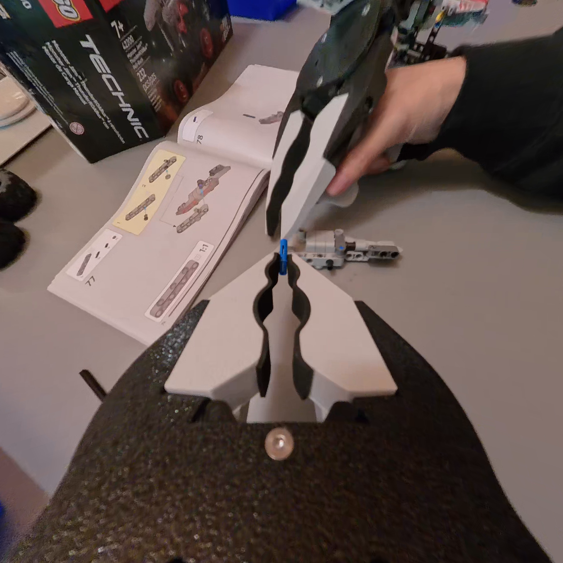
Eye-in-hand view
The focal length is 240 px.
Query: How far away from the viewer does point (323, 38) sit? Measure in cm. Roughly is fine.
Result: In camera coordinates, point (323, 38) has a depth of 18 cm.
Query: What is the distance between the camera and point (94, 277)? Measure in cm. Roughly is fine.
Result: The z-distance from the camera to point (94, 277) is 21 cm.
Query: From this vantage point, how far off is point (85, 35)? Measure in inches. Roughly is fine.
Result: The camera sees point (85, 35) at a depth of 8 in.
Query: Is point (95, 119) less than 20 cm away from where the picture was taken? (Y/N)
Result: N
